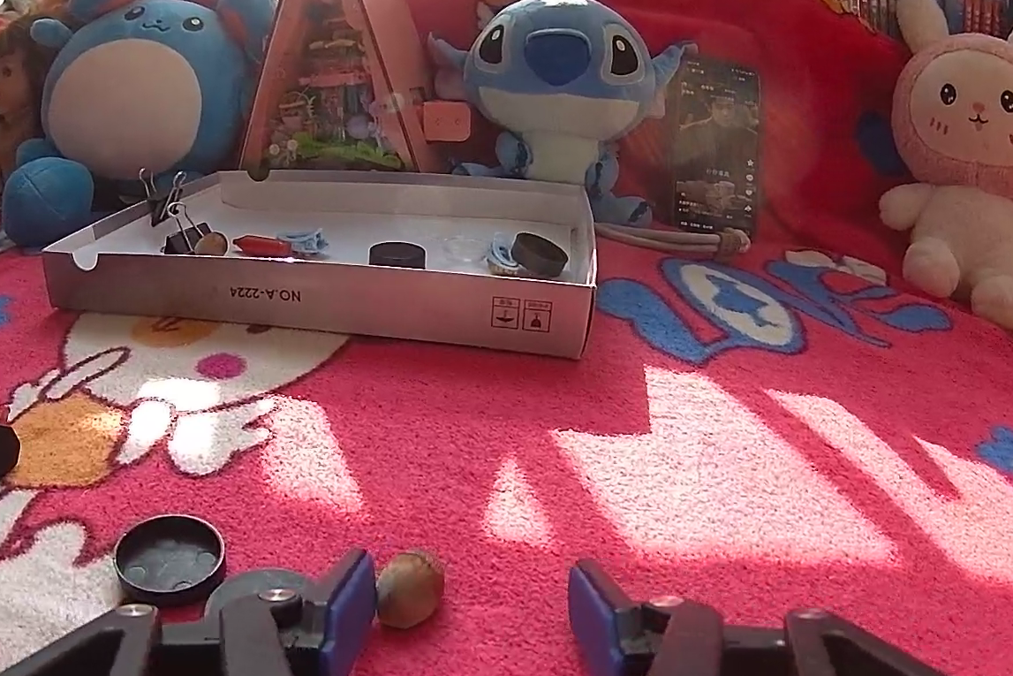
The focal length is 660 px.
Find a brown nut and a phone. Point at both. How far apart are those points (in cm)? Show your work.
Brown nut: pixel (408, 588), depth ~ 16.0 cm
Phone: pixel (714, 146), depth ~ 50.6 cm
Gap in the image plane ~ 35.0 cm
Depth gap = 50.6 - 16.0 = 34.6 cm
Total distance = sqrt(gap in the image plane**2 + depth gap**2) = sqrt(35.0**2 + 34.6**2) = 49.2 cm
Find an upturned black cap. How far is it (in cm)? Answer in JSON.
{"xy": [171, 558], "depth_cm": 17.4}
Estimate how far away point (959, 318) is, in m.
0.369
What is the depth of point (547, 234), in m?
0.462
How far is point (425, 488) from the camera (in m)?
0.215
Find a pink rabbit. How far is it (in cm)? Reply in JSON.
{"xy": [964, 146], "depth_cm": 38.4}
